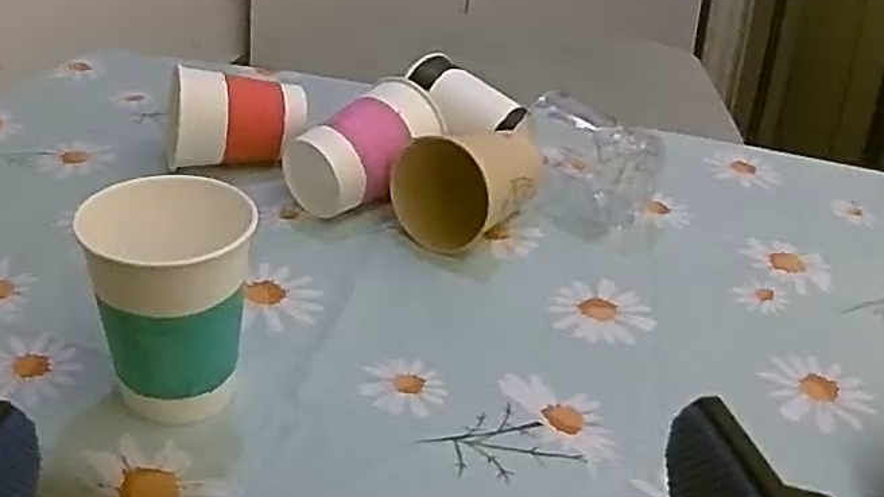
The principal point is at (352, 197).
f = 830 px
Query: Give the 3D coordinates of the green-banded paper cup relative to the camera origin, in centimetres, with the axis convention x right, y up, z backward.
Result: [-7.3, -6.1, -32.2]
